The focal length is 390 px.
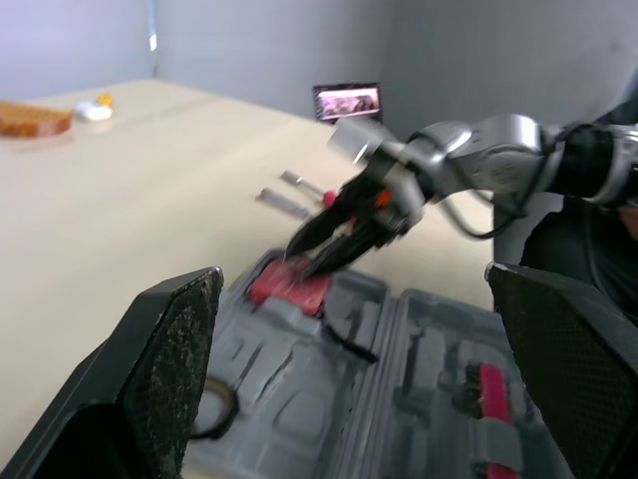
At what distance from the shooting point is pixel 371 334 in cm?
29.2

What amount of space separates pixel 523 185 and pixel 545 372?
285 millimetres

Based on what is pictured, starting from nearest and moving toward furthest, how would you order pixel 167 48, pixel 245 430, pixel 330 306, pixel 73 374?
1. pixel 73 374
2. pixel 245 430
3. pixel 330 306
4. pixel 167 48

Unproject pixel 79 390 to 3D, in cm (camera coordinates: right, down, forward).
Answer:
(-3.6, 2.2, 5.7)

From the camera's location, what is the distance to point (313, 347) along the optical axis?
0.279m

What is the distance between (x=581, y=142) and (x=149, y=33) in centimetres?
93.9

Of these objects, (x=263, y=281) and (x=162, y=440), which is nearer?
(x=162, y=440)

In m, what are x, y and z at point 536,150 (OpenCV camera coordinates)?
(0.169, -0.071, 0.312)

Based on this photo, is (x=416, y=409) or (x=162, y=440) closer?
(x=162, y=440)

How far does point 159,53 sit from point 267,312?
35.37 inches

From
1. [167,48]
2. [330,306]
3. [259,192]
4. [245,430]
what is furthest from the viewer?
[167,48]

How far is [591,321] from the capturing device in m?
0.066

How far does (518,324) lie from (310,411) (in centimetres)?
17.7

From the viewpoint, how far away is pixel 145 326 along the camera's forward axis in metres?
0.067

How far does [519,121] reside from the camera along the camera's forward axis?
322mm

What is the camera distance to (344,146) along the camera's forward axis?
0.323m

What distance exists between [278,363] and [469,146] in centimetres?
23.2

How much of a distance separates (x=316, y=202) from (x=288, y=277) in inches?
6.81

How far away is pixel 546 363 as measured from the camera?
7.8 cm

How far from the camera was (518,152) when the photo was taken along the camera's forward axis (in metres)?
0.313

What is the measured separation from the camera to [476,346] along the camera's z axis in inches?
11.81

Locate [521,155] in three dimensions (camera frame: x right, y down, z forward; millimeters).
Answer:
(158, -68, 313)

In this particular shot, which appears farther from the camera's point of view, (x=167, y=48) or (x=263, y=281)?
(x=167, y=48)
